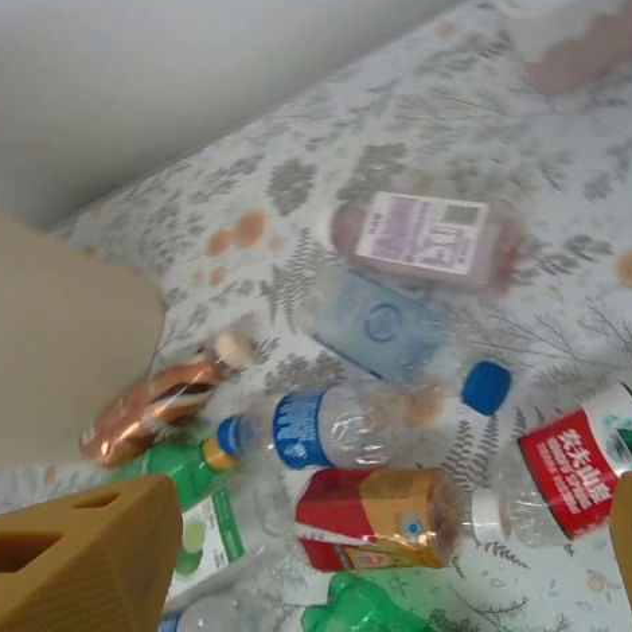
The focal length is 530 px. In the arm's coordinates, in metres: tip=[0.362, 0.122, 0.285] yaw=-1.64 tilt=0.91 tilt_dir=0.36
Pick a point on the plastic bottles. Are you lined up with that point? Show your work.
Plastic bottles: pixel (338, 425)
Where the gripper would land, going straight down: (588, 498)
Error right in the picture ~ -0.152 m
Error up in the picture ~ 0.047 m
Picture right, in the arm's axes = (cos(yaw), sin(yaw)) = (cos(-1.64), sin(-1.64)) = (-0.069, -0.998)
Picture up, in the arm's axes = (-sin(yaw), cos(yaw)) = (0.998, -0.069)
Move = error right * picture right + error up * picture up = -0.152 * (-0.069, -0.998) + 0.047 * (0.998, -0.069) = (0.057, 0.148) m
Goal = tip + move = (0.362, 0.122) + (0.057, 0.148) = (0.419, 0.270) m
Distance to move = sqrt(0.057**2 + 0.148**2) = 0.159 m
Lined up (within 0.02 m)? 0.159 >= 0.02, so no
